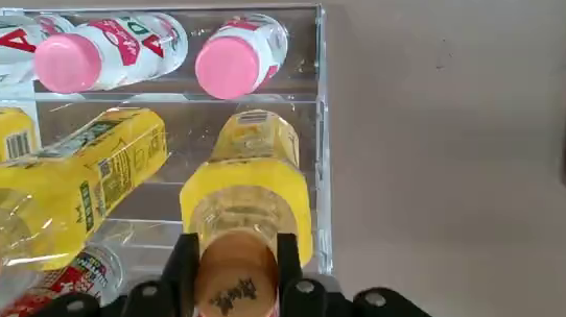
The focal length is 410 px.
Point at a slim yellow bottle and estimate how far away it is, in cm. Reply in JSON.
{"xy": [34, 206], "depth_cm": 21.3}
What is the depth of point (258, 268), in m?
0.136
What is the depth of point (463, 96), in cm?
43.7
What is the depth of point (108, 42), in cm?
29.3
